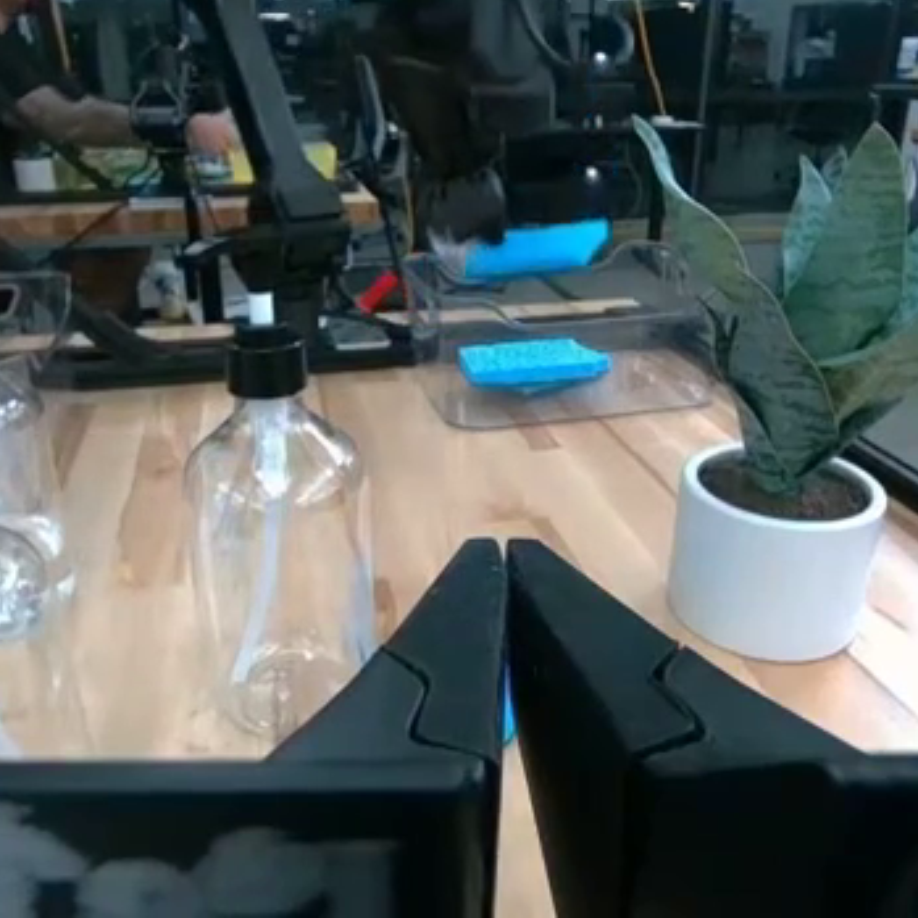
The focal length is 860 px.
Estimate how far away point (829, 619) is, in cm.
39.4
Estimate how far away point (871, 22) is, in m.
4.301
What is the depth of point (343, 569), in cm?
34.3
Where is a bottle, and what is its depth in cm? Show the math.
Position in the image: (277, 482)
Edges: (193, 542), (368, 525)
Apparent size = √((368 - 193)² + (542 - 525)²) = 176 px
True size ≈ 7.1 cm
Distance = focal length · true size / apparent size = 860 · 7.1 / 176 = 34.7 cm
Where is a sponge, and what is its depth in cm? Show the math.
Position in the image: (535, 364)
Edges: (461, 365), (608, 365)
Apparent size = 608 - 461 = 147 px
True size ≈ 12.3 cm
Distance = focal length · true size / apparent size = 860 · 12.3 / 147 = 72.0 cm
